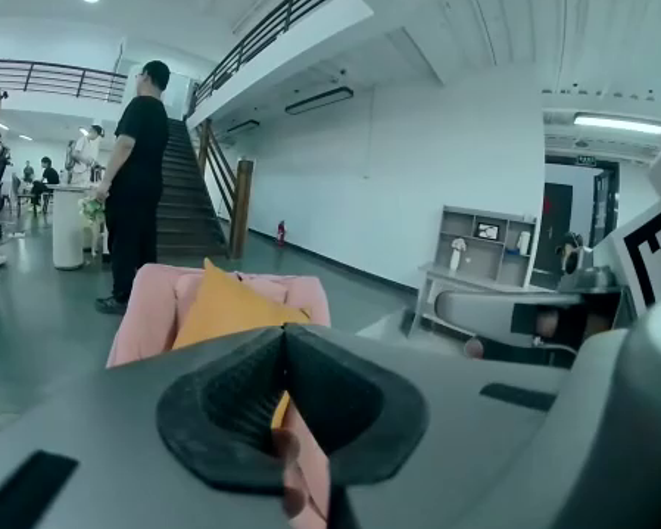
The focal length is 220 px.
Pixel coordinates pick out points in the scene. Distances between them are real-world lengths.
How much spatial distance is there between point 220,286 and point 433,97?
9.480 ft

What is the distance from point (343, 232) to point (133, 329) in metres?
2.871

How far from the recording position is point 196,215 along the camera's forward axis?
2720 mm

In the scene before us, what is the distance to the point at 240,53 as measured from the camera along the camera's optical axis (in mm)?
2564

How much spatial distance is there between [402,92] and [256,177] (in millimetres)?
3372

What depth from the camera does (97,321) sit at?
905mm

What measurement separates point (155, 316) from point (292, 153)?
12.491ft

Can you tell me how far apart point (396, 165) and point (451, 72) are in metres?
1.254

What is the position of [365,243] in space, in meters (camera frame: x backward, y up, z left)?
(-2.953, 0.262, -0.465)

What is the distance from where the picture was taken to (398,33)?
4.715 feet

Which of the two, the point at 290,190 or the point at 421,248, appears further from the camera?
the point at 290,190

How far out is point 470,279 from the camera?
6.328 ft

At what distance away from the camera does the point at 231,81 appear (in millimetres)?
2522

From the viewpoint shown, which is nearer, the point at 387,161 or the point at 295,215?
the point at 387,161

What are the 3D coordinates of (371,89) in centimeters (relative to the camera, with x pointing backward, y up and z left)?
(-250.1, 234.0, -68.9)

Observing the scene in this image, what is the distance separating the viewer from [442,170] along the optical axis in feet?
7.287

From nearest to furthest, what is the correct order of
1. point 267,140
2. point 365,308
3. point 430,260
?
point 365,308 < point 430,260 < point 267,140

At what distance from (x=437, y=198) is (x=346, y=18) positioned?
6.404 feet

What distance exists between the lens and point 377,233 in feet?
9.268

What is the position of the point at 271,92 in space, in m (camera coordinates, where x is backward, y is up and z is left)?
(-2.746, 2.711, 0.827)

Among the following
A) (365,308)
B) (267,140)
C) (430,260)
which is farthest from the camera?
(267,140)

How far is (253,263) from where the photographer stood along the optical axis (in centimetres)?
270.7

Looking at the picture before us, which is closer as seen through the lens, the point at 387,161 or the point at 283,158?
the point at 387,161
